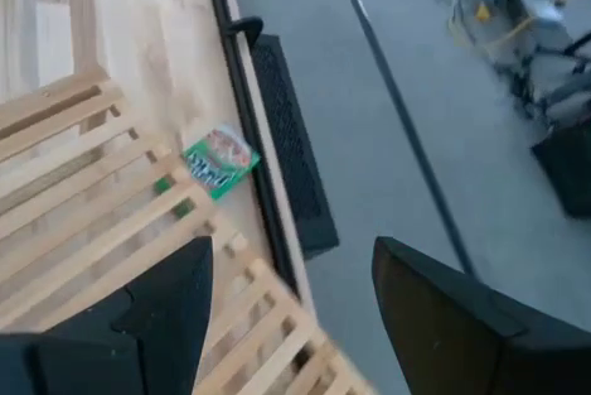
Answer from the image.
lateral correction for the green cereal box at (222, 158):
left
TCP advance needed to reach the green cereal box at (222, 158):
42 centimeters
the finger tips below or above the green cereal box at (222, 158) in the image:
below
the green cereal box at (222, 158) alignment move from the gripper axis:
left 5 centimeters, down 10 centimeters
